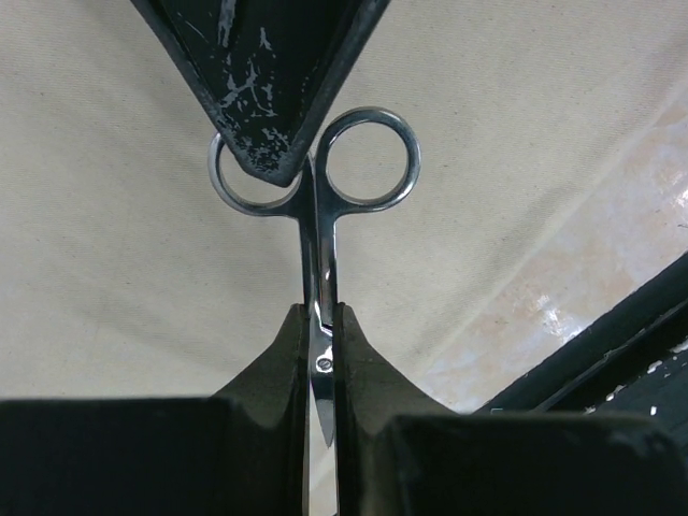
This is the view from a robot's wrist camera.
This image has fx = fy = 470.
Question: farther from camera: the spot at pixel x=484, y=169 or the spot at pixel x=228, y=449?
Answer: the spot at pixel x=484, y=169

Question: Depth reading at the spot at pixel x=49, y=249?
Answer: 0.175 m

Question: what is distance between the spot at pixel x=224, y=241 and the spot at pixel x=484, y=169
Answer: 0.102 m

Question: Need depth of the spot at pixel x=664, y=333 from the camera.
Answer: 0.214 m

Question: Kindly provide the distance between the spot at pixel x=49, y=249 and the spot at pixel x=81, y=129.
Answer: 0.051 m

